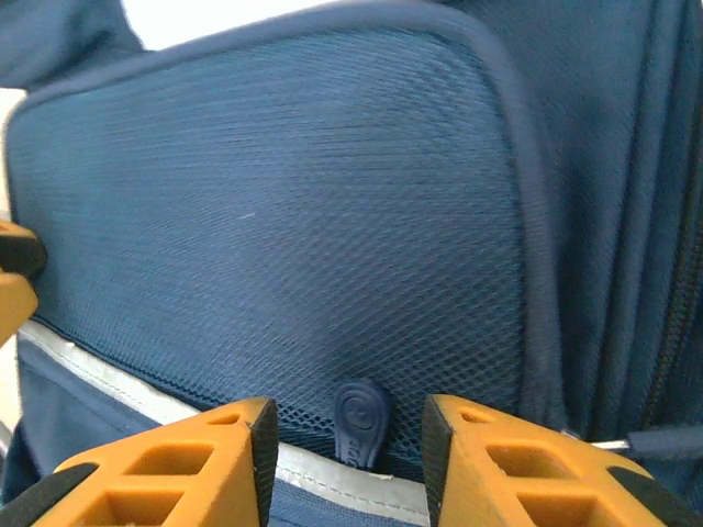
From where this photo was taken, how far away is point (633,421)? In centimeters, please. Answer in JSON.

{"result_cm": 9.6}

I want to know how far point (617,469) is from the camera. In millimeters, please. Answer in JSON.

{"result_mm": 62}

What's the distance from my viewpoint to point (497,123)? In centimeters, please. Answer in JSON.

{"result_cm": 9.3}

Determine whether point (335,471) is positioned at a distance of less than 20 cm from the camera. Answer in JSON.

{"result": true}

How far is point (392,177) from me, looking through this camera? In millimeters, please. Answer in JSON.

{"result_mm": 104}

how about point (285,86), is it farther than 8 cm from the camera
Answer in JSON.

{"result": true}

